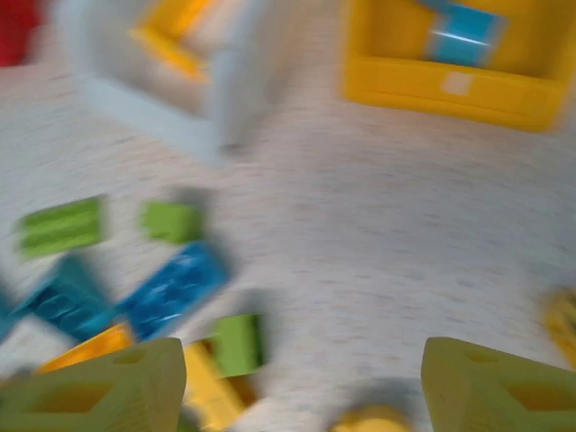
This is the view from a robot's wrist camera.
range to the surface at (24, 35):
33.0cm
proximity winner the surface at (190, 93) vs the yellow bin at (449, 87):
the yellow bin at (449, 87)
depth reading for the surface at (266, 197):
26.9cm
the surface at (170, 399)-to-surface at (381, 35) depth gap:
17.9cm
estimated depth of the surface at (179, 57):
27.8cm
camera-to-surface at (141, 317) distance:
25.0cm
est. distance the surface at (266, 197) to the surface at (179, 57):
11.6cm
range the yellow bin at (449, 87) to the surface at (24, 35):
33.6cm
